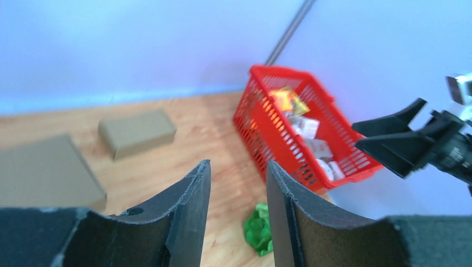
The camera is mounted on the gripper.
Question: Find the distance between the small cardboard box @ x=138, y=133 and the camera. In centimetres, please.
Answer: 64.5 centimetres

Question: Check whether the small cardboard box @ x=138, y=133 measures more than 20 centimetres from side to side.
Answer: No

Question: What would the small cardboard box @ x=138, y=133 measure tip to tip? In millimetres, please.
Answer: 184 millimetres

